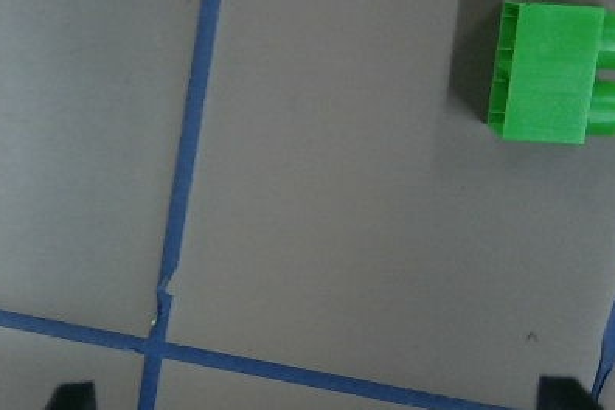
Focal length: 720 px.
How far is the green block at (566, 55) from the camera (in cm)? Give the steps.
Physical size ≈ 6.1 cm
Edges: (555, 142), (573, 5)
Apparent size = √((573 - 555)² + (142 - 5)²) = 138 px
Distance from the camera = focal length × physical size / apparent size = 720 × 6.1 / 138 = 31.8 cm
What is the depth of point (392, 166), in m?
0.371
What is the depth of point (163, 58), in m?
0.370
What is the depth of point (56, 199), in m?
0.393
